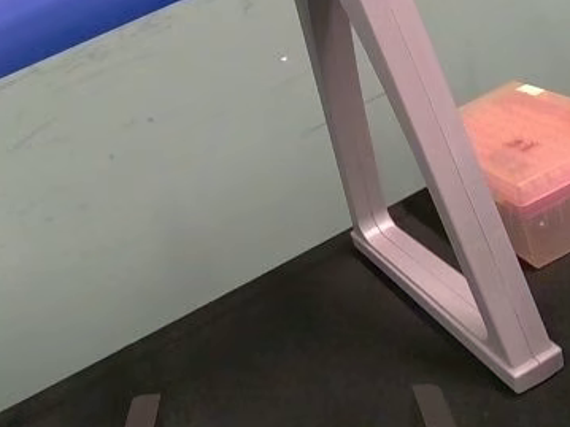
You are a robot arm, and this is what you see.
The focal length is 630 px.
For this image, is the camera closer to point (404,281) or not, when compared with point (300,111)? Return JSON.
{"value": true}
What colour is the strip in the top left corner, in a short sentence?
The strip in the top left corner is blue.
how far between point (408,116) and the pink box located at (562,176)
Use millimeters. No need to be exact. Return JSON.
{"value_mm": 98}
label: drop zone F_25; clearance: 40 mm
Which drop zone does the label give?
The label gives drop zone F_25.
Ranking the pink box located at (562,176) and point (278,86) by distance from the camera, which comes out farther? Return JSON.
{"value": "point (278,86)"}
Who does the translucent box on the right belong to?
I can't tell from the photo who owns the box.
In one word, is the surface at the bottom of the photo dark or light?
Dark
